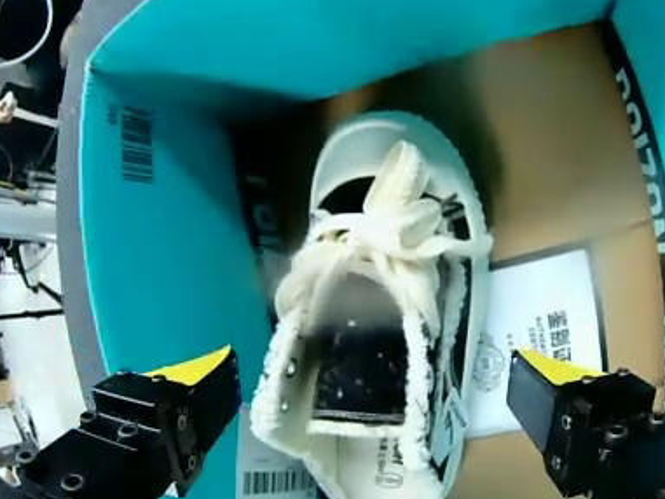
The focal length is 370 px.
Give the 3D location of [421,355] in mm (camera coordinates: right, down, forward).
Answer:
(34, 42, 140)

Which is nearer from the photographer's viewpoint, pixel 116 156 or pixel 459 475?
pixel 116 156

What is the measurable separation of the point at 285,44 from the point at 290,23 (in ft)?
0.056

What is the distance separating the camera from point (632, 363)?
0.555 feet

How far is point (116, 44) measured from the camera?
0.436 feet

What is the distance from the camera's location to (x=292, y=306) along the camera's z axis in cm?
16.3

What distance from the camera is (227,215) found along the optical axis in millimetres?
220

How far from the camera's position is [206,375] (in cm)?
9.3

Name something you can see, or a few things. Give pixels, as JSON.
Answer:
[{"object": "white lace-up shoe", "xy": [376, 320]}]

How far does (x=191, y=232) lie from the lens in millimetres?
191

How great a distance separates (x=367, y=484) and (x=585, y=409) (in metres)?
0.187

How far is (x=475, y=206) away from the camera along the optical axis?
0.183m

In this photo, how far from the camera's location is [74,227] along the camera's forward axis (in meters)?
0.411

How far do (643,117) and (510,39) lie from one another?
100 millimetres

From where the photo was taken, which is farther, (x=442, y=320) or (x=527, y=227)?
(x=527, y=227)

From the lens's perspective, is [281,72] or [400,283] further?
[281,72]

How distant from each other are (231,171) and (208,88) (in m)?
0.058

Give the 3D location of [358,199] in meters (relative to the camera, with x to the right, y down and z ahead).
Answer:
(0.013, -0.024, 0.180)
